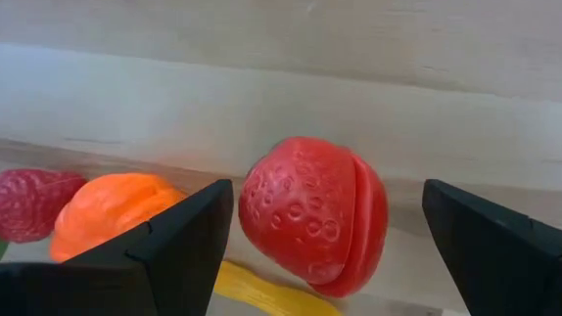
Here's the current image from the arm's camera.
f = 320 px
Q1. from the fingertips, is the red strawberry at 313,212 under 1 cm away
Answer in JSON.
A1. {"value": false}

